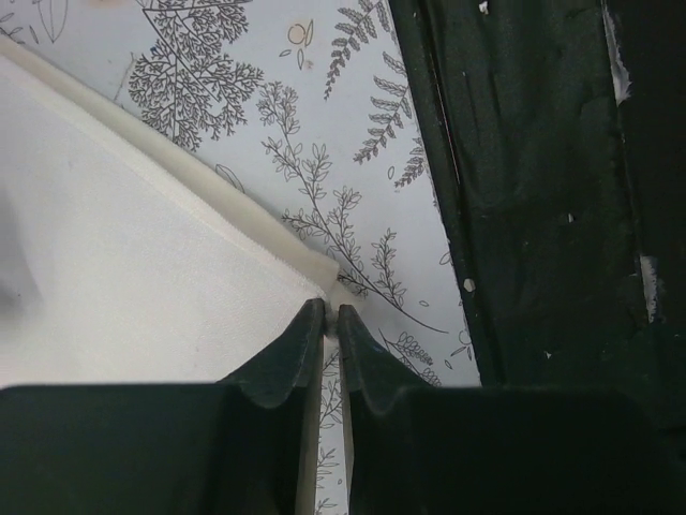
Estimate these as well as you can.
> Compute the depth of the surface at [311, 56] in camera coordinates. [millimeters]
171 mm from the camera.
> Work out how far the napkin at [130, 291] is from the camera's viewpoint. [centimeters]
19.4 cm, roughly.
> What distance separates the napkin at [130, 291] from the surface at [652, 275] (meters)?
About 0.226 m apart.
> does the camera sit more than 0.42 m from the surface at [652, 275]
no
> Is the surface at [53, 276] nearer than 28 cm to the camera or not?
yes
